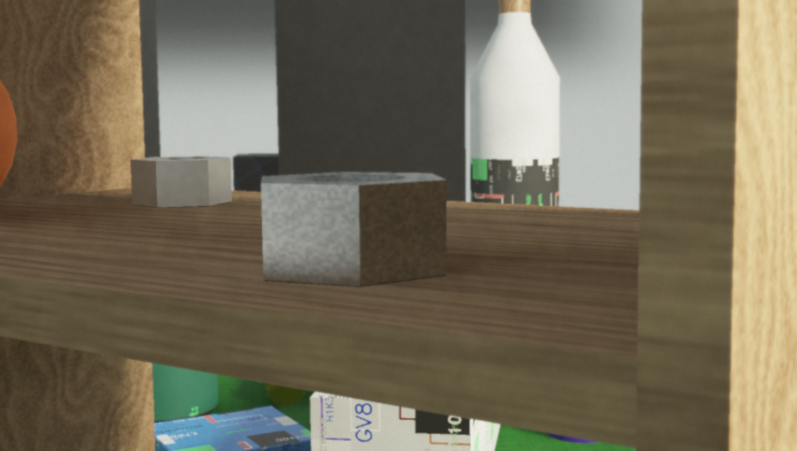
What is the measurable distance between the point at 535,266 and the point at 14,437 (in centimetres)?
29.1

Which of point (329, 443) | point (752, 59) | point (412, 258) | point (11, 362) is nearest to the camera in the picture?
point (752, 59)

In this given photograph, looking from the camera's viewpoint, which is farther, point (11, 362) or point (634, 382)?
point (11, 362)

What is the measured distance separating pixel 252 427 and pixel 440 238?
420 mm

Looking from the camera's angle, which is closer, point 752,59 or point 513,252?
point 752,59

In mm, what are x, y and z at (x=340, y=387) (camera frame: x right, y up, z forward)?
(-10, -28, 187)

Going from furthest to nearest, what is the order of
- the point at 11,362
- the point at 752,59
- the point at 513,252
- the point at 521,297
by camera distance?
the point at 11,362 → the point at 513,252 → the point at 521,297 → the point at 752,59

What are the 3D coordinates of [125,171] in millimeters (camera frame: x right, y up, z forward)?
(-123, 24, 493)

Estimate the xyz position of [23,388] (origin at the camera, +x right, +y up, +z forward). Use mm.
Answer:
(-156, -68, 454)

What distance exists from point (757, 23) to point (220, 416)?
0.539m

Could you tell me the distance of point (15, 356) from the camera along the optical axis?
45.0 centimetres

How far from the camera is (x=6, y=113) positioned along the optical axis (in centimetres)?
34.5

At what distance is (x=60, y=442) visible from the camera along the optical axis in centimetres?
47.1

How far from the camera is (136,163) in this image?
1.324 ft

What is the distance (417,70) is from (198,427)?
2608mm

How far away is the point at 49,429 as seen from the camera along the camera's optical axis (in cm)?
46.6

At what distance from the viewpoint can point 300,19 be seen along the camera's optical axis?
3124 millimetres

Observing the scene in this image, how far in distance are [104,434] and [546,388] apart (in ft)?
1.206

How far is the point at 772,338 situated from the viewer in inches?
6.45

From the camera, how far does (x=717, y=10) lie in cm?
14.4

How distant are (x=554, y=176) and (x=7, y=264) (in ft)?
2.785

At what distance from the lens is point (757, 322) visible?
0.515 ft

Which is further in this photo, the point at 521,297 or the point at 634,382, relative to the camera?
the point at 521,297
